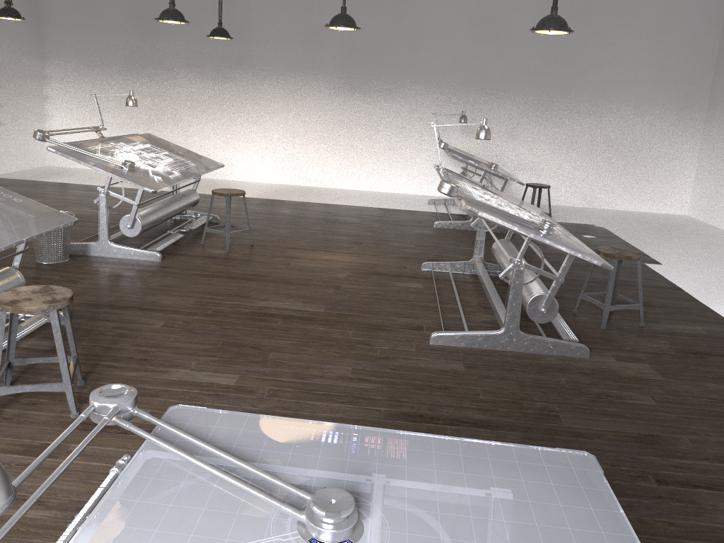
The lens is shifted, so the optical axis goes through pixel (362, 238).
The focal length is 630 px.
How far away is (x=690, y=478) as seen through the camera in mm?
2639

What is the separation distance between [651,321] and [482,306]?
4.09 feet

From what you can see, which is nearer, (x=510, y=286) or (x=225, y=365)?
(x=225, y=365)

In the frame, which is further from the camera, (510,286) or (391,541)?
(510,286)

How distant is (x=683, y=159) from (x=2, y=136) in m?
10.3

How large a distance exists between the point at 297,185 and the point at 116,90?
3.26 metres

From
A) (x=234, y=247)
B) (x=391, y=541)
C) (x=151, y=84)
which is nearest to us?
(x=391, y=541)

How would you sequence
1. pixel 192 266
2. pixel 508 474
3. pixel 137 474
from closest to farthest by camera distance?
pixel 137 474 < pixel 508 474 < pixel 192 266

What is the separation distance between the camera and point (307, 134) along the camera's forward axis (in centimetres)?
999

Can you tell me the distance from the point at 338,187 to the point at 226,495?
30.0ft

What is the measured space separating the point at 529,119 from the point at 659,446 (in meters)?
7.51

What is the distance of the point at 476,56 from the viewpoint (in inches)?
377

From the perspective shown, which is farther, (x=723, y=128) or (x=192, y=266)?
(x=723, y=128)

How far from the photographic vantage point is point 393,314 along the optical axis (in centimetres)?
439

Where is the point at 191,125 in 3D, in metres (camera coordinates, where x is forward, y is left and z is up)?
(10.07, 2.74, 1.82)

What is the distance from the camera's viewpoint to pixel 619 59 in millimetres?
9454

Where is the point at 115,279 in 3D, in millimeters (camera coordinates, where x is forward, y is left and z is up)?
(4724, 1859, -308)

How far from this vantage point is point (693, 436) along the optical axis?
2989 mm

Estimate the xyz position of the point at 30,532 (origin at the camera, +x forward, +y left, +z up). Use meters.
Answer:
(2.06, 1.09, -0.97)

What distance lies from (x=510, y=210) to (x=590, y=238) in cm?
369

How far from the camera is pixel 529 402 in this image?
10.6 feet

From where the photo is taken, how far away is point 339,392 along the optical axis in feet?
10.4

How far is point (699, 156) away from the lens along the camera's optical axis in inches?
380
